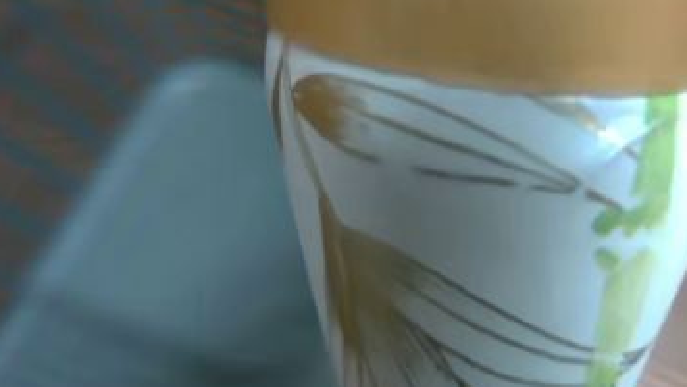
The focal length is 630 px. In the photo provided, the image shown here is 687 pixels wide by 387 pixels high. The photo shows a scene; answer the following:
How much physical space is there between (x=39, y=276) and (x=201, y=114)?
0.543 feet

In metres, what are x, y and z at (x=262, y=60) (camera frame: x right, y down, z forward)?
(-0.065, -0.111, 0.534)

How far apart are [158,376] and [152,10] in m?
0.266

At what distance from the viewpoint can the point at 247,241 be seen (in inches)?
19.57

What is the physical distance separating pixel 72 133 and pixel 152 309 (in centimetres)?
14.2

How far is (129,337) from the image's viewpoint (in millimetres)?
484

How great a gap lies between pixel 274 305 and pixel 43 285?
17.0 centimetres

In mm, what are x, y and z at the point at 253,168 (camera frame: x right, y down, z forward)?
(-69, -21, 516)

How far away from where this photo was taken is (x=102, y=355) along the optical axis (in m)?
0.482

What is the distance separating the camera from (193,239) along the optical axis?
0.503 metres

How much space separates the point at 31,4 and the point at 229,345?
0.842 feet

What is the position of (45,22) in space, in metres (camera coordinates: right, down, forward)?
(-0.186, -0.110, 0.426)

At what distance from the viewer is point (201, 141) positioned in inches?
20.80

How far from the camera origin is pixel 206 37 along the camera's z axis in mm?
531

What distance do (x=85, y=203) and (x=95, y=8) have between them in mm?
153

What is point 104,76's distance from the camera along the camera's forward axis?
497 millimetres

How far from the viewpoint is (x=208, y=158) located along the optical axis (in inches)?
20.59

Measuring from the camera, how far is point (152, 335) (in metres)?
0.483
